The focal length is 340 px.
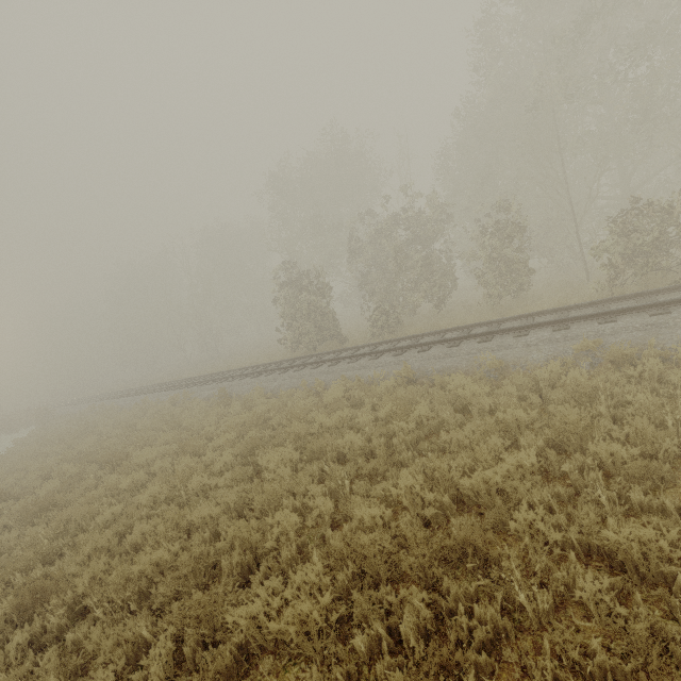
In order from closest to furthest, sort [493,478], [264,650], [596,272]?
[264,650], [493,478], [596,272]

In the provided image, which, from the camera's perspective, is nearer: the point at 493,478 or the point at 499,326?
the point at 493,478

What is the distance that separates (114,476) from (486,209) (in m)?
23.9

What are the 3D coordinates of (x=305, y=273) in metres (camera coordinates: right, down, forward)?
(-2.07, -3.98, 20.36)

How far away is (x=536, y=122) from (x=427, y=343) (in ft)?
44.1

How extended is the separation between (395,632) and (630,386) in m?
5.56

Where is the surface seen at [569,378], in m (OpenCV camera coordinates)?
(4.52, 0.74, 6.71)

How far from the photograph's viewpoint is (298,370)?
14.9m

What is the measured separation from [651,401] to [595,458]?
1489 millimetres

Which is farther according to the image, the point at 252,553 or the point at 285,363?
the point at 285,363

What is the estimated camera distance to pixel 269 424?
1045cm

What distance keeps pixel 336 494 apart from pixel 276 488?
1.19m

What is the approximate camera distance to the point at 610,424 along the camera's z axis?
5195 mm

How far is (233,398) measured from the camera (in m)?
14.6

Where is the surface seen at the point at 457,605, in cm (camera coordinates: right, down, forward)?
(118, 270, 346)

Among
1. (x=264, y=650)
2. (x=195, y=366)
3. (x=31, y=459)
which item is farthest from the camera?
(x=195, y=366)

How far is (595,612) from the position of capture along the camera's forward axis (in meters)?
2.98

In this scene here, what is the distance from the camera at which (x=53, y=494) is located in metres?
10.2

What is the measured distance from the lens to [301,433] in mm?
8320

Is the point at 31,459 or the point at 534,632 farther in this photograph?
the point at 31,459

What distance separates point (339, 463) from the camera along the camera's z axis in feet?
23.6

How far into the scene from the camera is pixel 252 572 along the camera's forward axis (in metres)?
4.84
